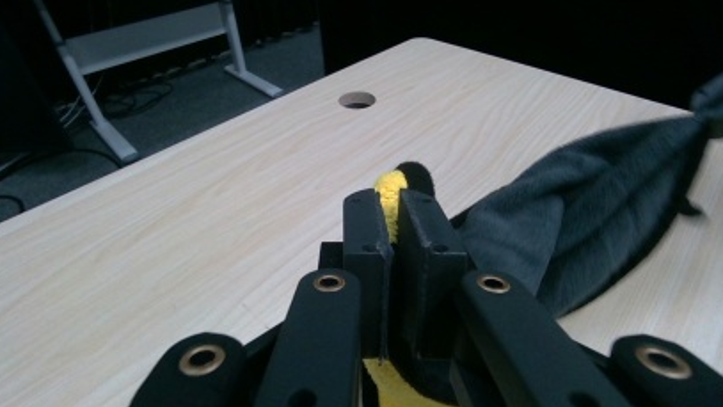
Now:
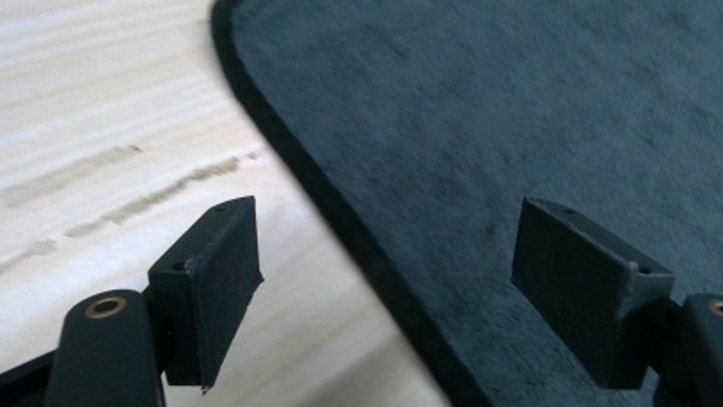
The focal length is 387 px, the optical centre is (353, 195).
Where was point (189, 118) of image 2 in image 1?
out of view
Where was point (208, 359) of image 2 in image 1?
on the gripper
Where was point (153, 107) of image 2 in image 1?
out of view
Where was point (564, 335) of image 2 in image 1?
on the gripper
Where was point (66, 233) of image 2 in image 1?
out of view
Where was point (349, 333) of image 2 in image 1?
out of view
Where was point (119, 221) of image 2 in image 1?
out of view
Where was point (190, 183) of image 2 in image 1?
out of view
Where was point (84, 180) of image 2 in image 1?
out of view
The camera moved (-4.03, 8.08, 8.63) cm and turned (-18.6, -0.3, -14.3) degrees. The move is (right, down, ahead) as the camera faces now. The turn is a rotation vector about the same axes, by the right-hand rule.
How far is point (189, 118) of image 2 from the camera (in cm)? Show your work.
Match in image 1: out of view, so can't triangulate
Depth ≈ 15.6 cm
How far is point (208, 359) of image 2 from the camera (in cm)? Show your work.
Match in image 1: it moves with the camera, so can't triangulate
Depth ≈ 7.2 cm
